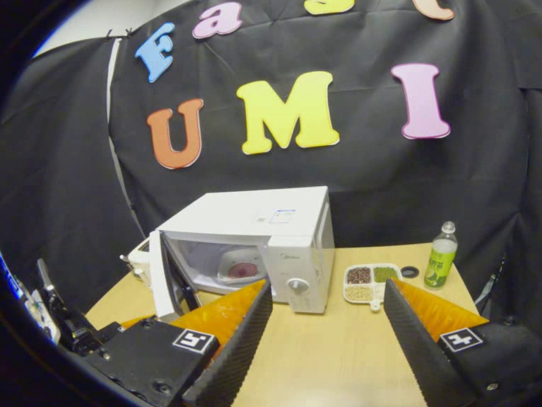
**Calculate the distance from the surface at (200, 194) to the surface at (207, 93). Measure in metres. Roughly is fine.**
approx 0.49 metres

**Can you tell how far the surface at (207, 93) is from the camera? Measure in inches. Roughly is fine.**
Depth: 31 inches.

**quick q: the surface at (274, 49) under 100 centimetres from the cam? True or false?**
True.

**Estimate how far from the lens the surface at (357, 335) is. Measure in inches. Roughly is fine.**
Approximately 15 inches.

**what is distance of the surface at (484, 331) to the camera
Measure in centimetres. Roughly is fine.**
It's 5 centimetres away.

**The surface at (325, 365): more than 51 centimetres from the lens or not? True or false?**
False.

